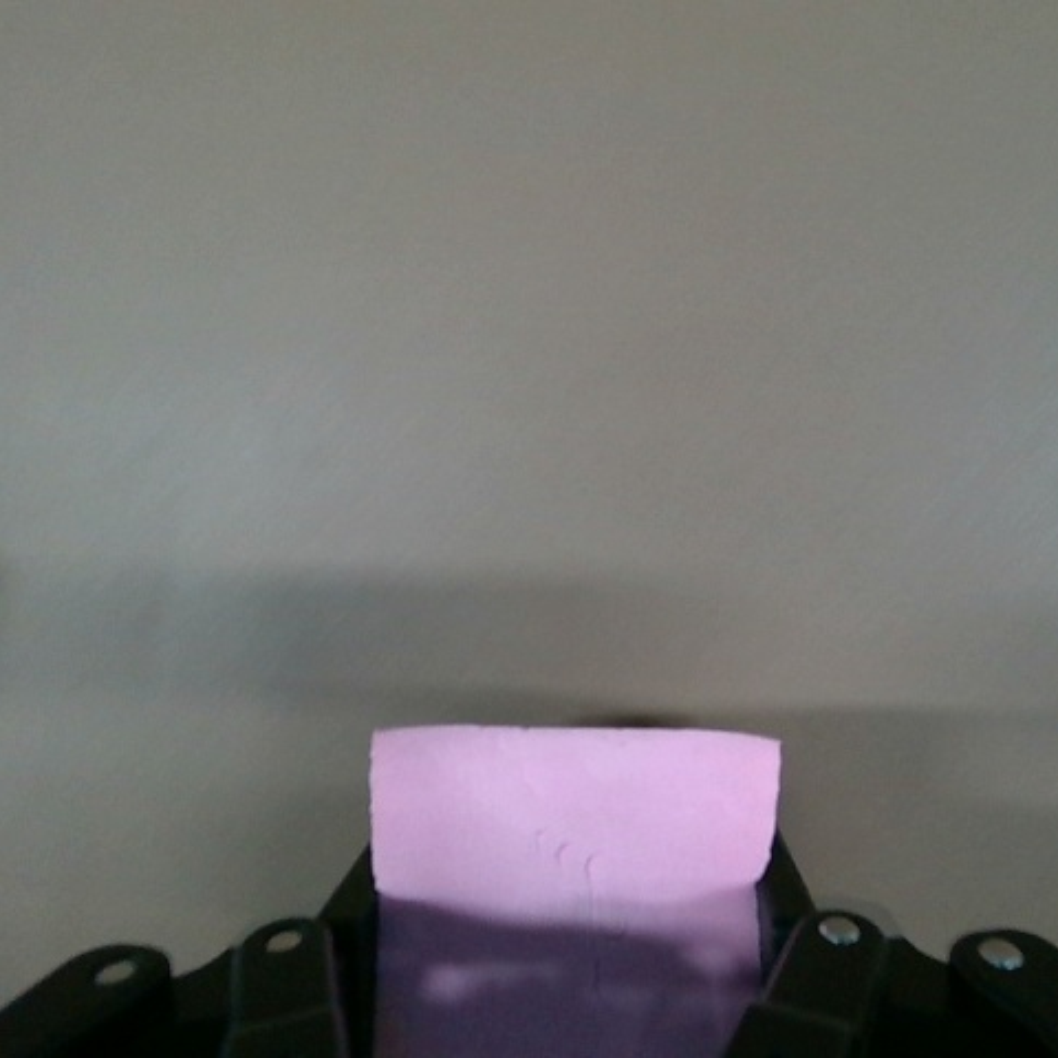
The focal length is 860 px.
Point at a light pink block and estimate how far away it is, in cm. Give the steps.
Position in the image: (571, 847)
Edges: (380, 891), (752, 891)
Size in pixels = 752 - 380 = 372 px
Real size: about 5.7 cm
Distance from the camera = focal length * real size / size in pixels = 860 * 5.7 / 372 = 13.2 cm
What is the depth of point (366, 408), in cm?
23.5
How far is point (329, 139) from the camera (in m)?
0.239
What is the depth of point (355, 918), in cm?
12.1
